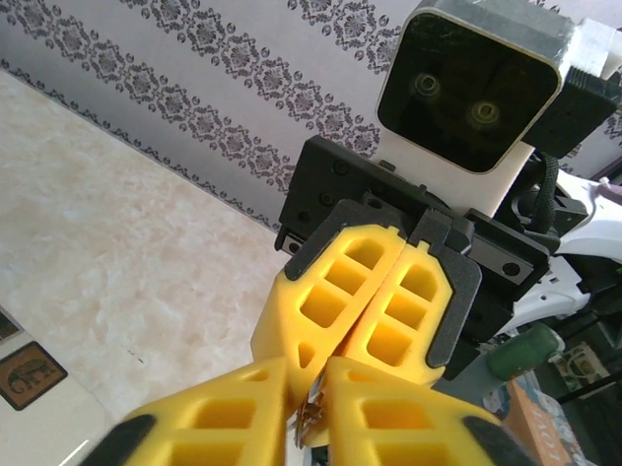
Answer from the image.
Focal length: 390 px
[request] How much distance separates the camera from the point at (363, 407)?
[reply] 70 mm.
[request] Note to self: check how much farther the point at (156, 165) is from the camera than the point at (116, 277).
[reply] 174 mm.
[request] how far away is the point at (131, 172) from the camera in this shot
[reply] 593 mm.
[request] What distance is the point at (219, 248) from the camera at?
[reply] 594 mm.
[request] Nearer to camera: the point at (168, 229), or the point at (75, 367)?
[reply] The point at (75, 367).
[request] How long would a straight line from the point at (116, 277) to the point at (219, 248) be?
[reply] 164 mm.
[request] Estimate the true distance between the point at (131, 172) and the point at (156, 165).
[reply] 52 mm.
